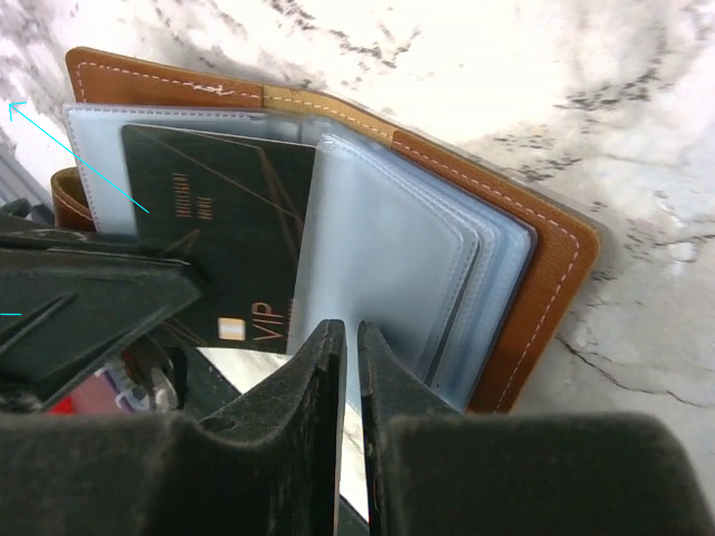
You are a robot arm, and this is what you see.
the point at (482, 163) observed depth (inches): 4.5
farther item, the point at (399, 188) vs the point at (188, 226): point at (188, 226)
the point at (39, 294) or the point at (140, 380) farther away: point at (140, 380)
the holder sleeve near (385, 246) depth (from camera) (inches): 5.3
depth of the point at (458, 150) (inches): 4.6
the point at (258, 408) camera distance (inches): 3.2
